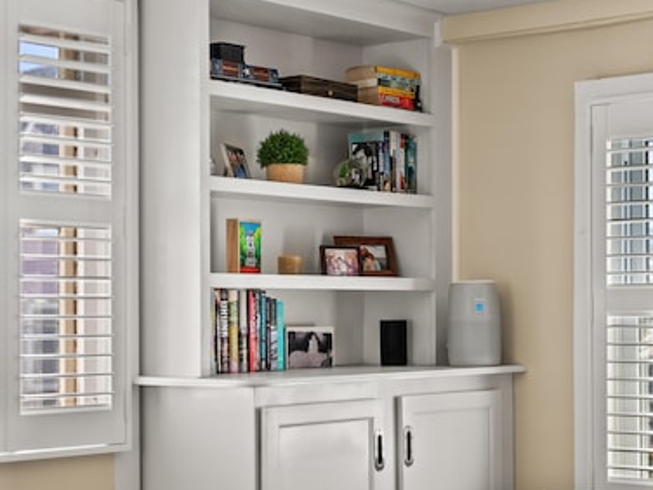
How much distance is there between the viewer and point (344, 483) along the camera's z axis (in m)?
4.66

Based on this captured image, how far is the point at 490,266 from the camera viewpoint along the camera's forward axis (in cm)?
549

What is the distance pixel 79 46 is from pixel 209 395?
121 centimetres

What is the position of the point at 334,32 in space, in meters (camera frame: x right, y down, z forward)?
(0.03, -0.83, 5.35)

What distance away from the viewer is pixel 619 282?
5.12 metres

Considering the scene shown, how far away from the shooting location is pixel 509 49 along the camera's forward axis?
17.9 ft

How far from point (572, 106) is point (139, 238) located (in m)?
1.77

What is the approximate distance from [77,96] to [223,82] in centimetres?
50

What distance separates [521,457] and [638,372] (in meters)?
0.63

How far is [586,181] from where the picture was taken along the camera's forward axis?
5.21 metres

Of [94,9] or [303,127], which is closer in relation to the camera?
[94,9]

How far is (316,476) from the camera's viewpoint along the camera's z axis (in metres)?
4.55

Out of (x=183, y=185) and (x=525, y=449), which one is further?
(x=525, y=449)

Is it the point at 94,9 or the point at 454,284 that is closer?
the point at 94,9

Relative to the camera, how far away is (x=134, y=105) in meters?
4.63

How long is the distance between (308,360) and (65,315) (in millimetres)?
1169

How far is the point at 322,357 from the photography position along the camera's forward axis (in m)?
5.29

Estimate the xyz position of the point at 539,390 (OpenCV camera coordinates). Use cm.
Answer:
(84, 57, 535)

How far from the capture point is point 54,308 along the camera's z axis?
172 inches

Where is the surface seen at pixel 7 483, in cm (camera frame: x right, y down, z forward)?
(-100, 75, 428)

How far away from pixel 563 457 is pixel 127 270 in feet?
6.16
